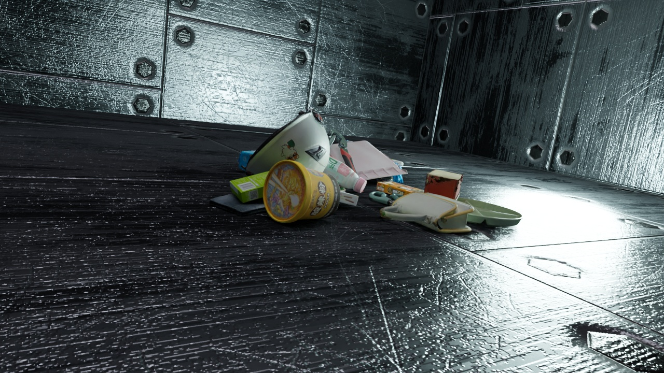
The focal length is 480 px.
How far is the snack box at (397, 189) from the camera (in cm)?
136.0
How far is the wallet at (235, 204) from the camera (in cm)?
97.6
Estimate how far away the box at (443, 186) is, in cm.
126.7
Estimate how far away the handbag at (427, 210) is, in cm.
105.3
